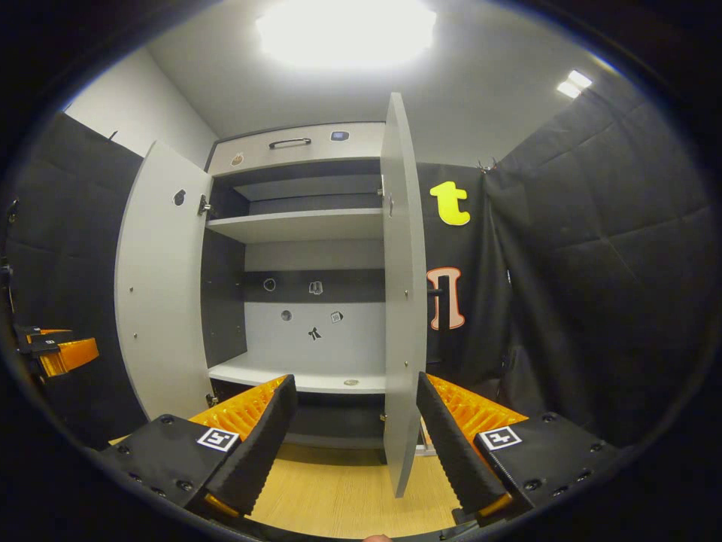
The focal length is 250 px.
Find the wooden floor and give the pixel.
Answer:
[341, 489]

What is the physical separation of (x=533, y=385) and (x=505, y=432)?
107.8 centimetres

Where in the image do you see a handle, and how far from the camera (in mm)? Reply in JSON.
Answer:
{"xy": [289, 141], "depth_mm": 513}

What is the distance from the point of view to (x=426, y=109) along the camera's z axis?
112.1 cm

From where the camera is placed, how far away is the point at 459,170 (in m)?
1.091

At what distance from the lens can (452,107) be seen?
1071 mm

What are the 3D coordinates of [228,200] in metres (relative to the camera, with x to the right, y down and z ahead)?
(-0.383, -0.234, 0.605)

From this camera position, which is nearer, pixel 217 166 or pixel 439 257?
pixel 217 166

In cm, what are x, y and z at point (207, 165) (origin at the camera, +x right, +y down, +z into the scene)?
(-41.7, -33.3, 51.1)

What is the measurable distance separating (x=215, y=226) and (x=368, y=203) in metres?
0.453

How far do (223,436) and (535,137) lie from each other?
3.999 ft

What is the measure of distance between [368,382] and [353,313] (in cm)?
26.2

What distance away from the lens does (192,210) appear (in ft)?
1.533

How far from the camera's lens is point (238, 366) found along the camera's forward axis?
1.828ft

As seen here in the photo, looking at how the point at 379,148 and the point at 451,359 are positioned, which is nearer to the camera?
the point at 379,148

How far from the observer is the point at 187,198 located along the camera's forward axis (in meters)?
0.443

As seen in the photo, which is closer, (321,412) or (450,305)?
(321,412)

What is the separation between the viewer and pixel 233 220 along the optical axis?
51.4 cm

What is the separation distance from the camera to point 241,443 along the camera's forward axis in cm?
6.3
